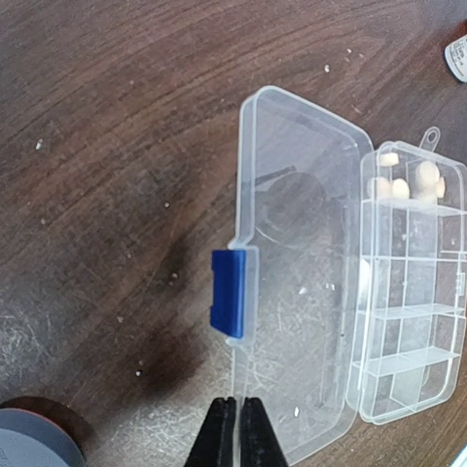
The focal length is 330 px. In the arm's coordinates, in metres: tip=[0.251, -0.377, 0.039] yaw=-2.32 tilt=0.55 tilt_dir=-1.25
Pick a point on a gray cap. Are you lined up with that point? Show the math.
Gray cap: pixel (16, 443)
Where the gripper would land: (215, 381)
Error right in the image ≈ -0.076 m
Error up in the image ≈ -0.018 m
Image right, in the arm's axes = (cos(yaw), sin(yaw)) = (cos(-2.32), sin(-2.32)) = (-0.681, -0.732)
Image up, in the arm's axes = (-sin(yaw), cos(yaw)) = (0.732, -0.681)
Move = error right × image right + error up × image up = -0.076 × (-0.681, -0.732) + (-0.018) × (0.732, -0.681) = (0.039, 0.068) m
Target = tip + move = (0.251, -0.377) + (0.039, 0.068) = (0.290, -0.309) m
Distance to move = √(0.039² + 0.068²) = 0.078 m
Lined up (within 0.02 m)? 0.078 ≥ 0.02, so no
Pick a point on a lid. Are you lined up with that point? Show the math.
Lid: pixel (303, 195)
Where the gripper would land: (215, 381)
Error right in the image ≈ 0.033 m
Error up in the image ≈ 0.075 m
Image right, in the arm's axes = (cos(yaw), sin(yaw)) = (cos(-2.32), sin(-2.32)) = (-0.681, -0.732)
Image up, in the arm's axes = (-sin(yaw), cos(yaw)) = (0.732, -0.681)
Move = error right × image right + error up × image up = 0.033 × (-0.681, -0.732) + 0.075 × (0.732, -0.681) = (0.032, -0.075) m
Target = tip + move = (0.251, -0.377) + (0.032, -0.075) = (0.283, -0.452) m
Distance to move = √(0.032² + (-0.075)²) = 0.082 m
Lined up (within 0.02 m)? 0.082 ≥ 0.02, so no
